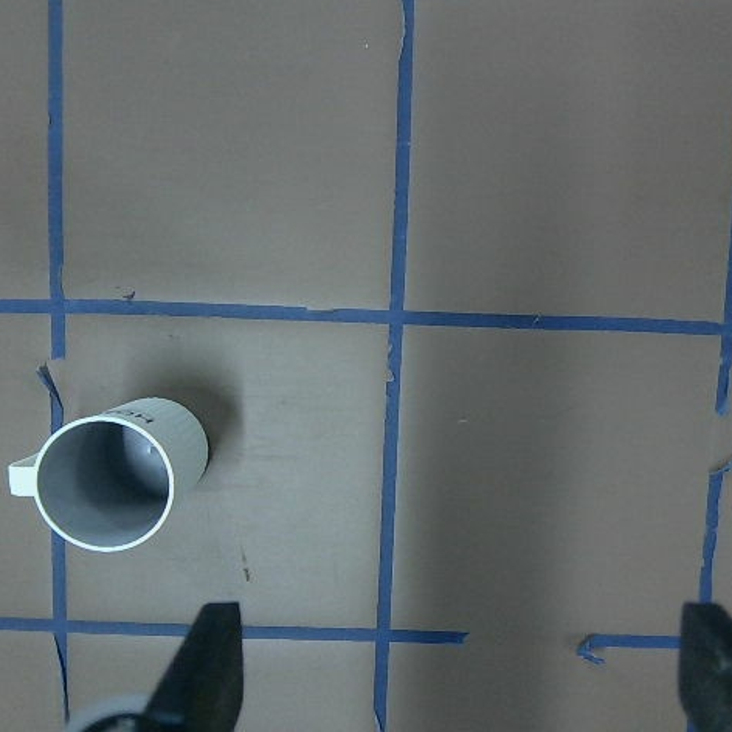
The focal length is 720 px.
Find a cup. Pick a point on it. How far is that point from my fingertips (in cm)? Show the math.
Where the fingertips would meet: at (455, 620), depth ≈ 16.0 cm
Cup: at (107, 476), depth ≈ 51.4 cm
Ahead = object depth - fingertip depth = 51.4 - 16.0 = 35.4 cm
Right of the fingertips ≈ -22.3 cm
Down from the fingertips ≈ 2.6 cm
Distance = sqrt(ahead^2 + right^2 + down^2) = sqrt(35.4^2 + (-22.3)^2 + 2.6^2) = 41.9 cm
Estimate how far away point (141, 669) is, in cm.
54.3
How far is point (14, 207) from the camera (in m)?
0.506
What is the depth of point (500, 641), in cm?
54.3
